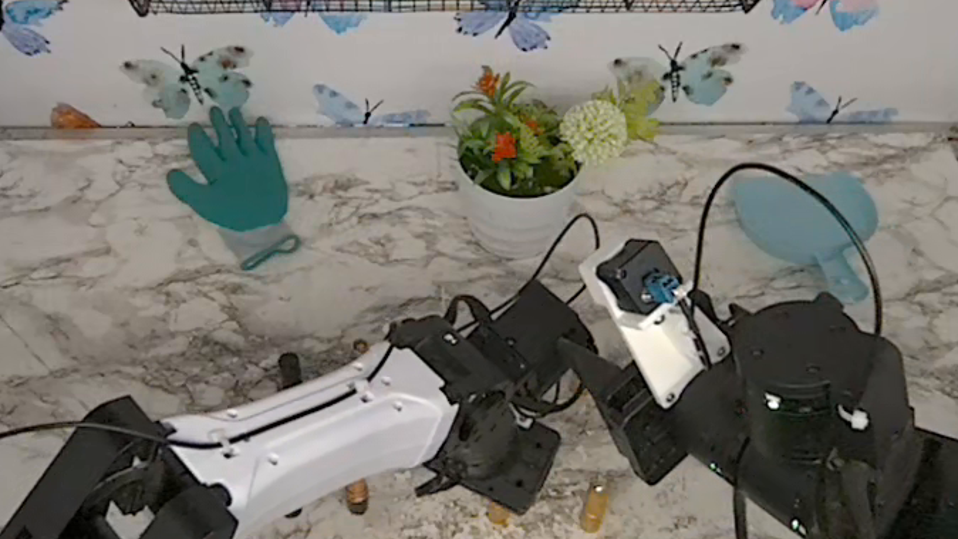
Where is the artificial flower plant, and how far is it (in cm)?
(509, 140), 100.0 cm
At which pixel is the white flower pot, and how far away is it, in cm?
(520, 226), 107.4 cm
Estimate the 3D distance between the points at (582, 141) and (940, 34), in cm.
46.9
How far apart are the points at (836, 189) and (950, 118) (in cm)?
18.8
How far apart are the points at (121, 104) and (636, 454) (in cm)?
84.8
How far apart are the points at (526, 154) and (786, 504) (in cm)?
51.6
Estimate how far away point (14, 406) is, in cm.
100.8
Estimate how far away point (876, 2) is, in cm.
114.4
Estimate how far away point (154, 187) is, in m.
1.192
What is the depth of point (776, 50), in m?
1.175
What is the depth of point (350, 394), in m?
0.590
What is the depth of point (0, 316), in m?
1.077
